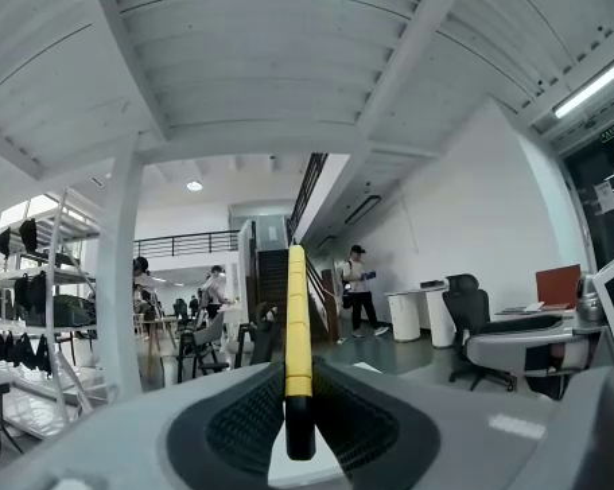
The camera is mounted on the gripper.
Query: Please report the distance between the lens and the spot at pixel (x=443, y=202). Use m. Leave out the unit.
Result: 2.48
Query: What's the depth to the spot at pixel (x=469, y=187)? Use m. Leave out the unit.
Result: 2.07
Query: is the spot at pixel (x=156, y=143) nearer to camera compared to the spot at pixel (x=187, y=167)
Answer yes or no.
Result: yes
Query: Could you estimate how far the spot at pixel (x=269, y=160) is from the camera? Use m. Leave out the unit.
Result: 6.90
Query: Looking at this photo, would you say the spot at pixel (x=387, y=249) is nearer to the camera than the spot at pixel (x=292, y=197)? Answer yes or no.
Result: yes
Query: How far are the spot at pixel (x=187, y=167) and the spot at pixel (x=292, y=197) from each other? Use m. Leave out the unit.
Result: 3.88
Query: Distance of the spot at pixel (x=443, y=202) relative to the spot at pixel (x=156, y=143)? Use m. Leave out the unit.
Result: 3.42
